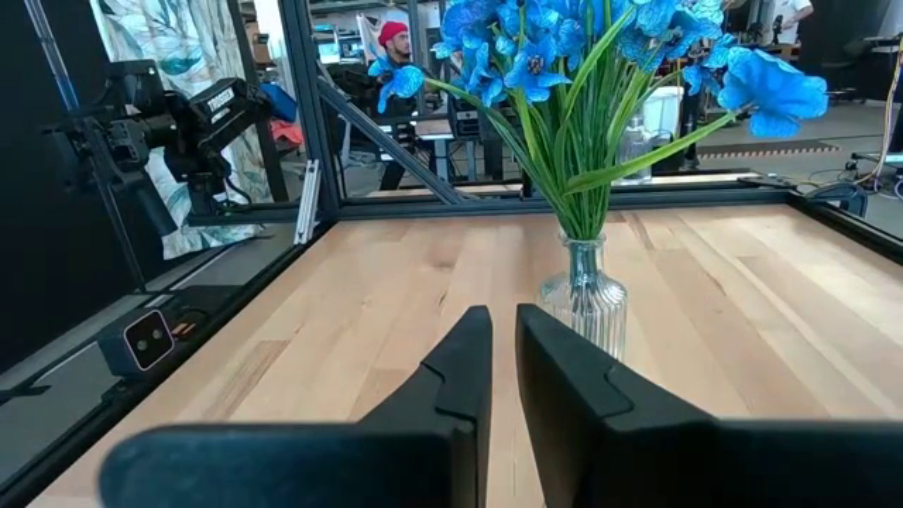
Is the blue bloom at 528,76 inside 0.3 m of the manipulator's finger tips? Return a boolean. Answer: true
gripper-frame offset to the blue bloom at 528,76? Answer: right by 0.031 m / up by 0.058 m / forward by 0.163 m
